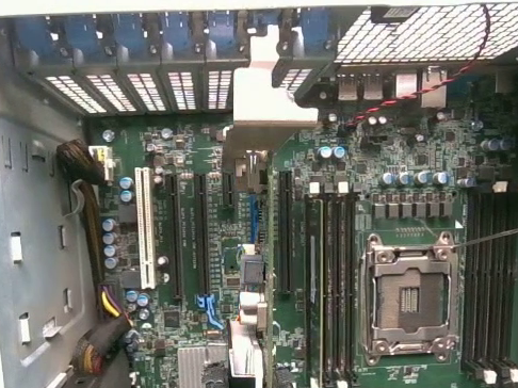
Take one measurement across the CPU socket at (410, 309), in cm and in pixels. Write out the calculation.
Actual size ≈ 8.3 cm
Edge pixels: (409, 246), (411, 353)
Apparent size = √((411 - 409)² + (353 - 246)²) = 107 px
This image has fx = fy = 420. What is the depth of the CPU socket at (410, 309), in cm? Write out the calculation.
Distance from the camera = focal length · actual size / apparent size = 420 · 8.3 / 107 = 32.6 cm
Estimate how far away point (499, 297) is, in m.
0.323
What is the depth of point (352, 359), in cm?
32.1
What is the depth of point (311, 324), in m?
0.311
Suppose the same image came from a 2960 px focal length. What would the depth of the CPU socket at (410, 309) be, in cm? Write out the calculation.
Distance from the camera = focal length · actual size / apparent size = 2960 · 8.3 / 107 = 229.6 cm
